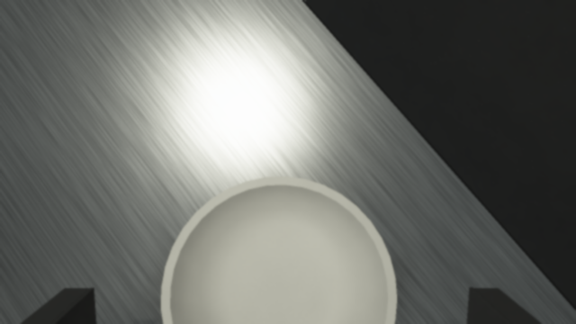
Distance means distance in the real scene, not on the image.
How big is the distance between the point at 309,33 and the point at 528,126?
500 mm

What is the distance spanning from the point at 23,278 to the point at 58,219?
0.03 metres

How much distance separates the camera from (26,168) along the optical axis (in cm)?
14.8

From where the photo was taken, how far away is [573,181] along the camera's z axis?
20.78 inches

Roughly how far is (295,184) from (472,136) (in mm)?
626

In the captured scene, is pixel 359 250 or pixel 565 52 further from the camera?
pixel 565 52

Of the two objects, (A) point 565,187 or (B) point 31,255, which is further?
(A) point 565,187

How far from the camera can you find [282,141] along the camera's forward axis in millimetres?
152

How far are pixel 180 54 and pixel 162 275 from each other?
0.299 feet

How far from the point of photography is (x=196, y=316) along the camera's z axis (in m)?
0.13

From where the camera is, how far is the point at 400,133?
0.15 metres

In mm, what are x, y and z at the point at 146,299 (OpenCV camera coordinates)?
(-54, 53, 141)

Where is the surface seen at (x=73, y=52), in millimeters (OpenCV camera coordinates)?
(-91, -46, 156)

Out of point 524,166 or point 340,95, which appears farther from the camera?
point 524,166

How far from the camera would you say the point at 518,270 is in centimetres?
14.5

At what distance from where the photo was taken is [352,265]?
0.450 feet

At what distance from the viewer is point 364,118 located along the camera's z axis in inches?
6.06
